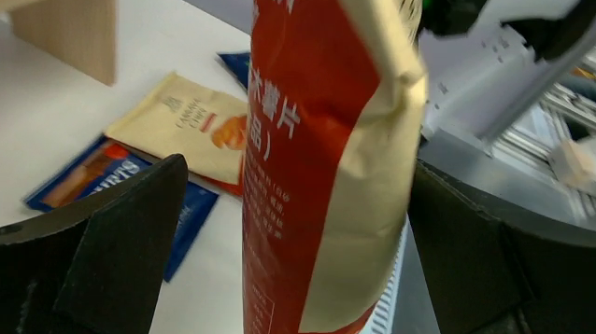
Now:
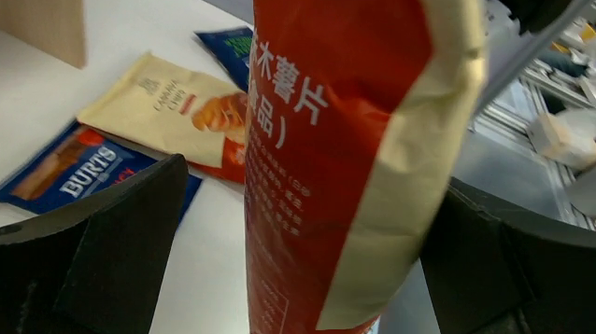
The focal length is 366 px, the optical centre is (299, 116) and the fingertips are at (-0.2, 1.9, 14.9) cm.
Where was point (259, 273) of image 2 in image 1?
[250, 279]
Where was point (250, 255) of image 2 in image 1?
[245, 263]
